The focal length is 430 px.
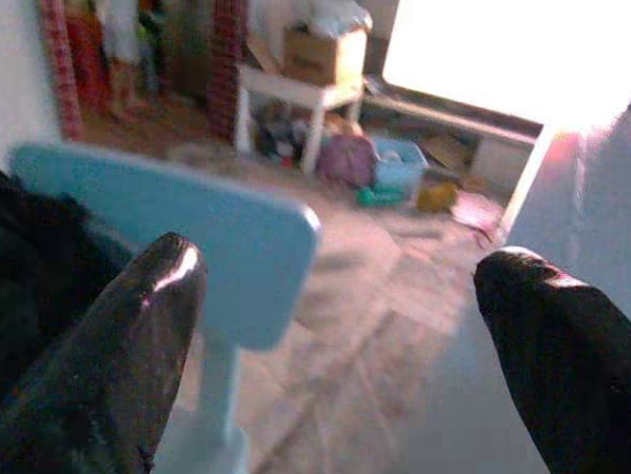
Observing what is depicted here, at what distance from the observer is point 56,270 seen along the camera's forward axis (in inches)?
12.99

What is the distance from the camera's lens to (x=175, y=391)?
0.085 metres

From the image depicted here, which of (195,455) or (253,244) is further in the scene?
(195,455)

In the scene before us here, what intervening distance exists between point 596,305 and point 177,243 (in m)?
0.081

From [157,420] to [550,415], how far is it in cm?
6.9

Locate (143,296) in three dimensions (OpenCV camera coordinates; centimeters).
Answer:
(-2.9, 1.0, 7.0)

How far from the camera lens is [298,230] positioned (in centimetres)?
41.6

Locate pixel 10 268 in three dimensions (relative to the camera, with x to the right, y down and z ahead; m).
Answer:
(-0.218, 0.022, 0.294)

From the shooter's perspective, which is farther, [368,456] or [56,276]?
[368,456]

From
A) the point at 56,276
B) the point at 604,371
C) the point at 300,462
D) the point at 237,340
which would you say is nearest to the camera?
the point at 604,371

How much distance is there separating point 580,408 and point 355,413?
95.5 cm

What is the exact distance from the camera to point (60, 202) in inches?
16.36

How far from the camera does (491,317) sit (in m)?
0.095

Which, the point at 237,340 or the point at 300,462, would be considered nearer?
the point at 237,340

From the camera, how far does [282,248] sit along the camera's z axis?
0.426 metres

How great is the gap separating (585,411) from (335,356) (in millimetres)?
1039

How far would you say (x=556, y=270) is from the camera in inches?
3.29

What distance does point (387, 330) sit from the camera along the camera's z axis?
3.830ft

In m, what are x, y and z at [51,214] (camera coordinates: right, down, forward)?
(-0.243, -0.021, 0.381)

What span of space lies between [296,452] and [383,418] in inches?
8.42

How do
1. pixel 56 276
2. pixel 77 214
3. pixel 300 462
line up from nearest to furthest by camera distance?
pixel 56 276
pixel 77 214
pixel 300 462

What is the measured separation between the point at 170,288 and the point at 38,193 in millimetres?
493

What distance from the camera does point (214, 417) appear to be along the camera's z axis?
535 mm
